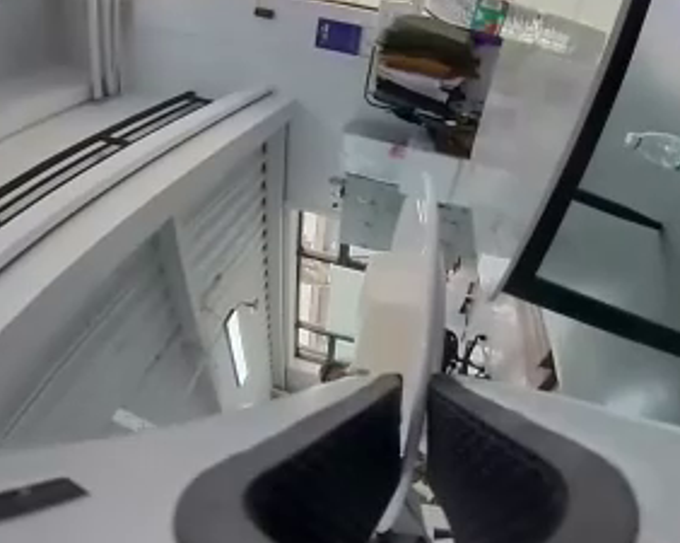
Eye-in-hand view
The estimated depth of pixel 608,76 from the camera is 30.1 cm.
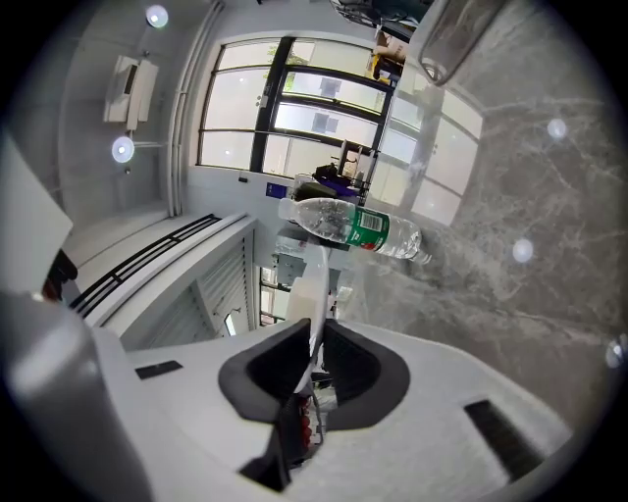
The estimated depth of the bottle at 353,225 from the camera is 20.6 cm.
